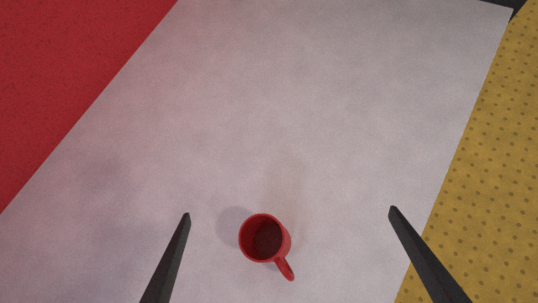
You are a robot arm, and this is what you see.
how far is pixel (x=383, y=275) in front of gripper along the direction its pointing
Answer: 18 cm.
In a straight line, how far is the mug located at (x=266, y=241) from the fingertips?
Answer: 38 cm.
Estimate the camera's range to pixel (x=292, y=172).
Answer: 53 cm.
